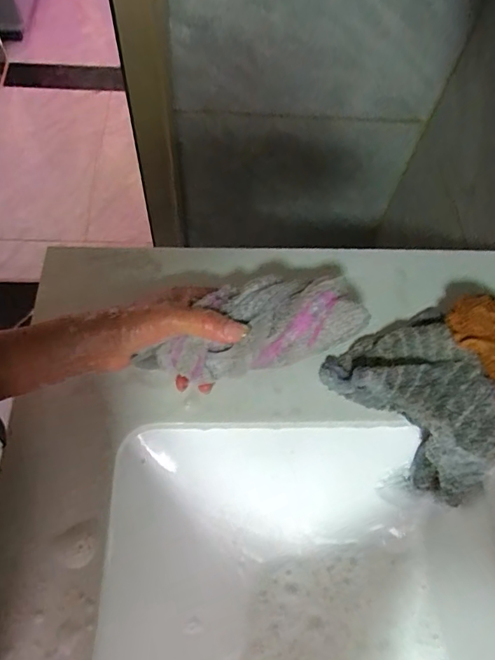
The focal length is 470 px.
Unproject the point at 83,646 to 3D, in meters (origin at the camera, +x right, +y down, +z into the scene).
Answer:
(-0.110, 0.213, 0.315)

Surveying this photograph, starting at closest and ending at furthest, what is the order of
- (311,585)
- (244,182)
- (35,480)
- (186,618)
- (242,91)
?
1. (35,480)
2. (186,618)
3. (311,585)
4. (242,91)
5. (244,182)

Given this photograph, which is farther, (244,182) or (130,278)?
(244,182)

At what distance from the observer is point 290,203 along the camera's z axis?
2.953 ft

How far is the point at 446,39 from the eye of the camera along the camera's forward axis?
629 millimetres

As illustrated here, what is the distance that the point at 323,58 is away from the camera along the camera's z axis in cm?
63.9

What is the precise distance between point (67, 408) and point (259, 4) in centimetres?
53.0

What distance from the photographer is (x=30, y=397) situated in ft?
1.279

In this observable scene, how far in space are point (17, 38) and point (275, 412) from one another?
7.041 ft

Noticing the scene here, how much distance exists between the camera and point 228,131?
2.452ft

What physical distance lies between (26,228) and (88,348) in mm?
1497

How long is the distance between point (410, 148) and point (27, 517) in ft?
2.467

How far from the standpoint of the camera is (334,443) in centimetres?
44.7

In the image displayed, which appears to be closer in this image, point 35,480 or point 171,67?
point 35,480

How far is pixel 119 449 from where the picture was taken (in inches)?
15.11

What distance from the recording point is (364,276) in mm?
465

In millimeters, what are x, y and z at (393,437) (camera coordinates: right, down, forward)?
(137, 101, 441)

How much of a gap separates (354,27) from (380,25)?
3.2 cm

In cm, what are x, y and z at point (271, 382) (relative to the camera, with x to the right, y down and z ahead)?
(2.1, 4.5, 40.7)

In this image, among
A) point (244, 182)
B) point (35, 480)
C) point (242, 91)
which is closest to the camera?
point (35, 480)

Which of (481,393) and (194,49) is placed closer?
(481,393)

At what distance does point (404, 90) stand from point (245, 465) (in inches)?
23.07

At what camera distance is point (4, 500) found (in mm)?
355
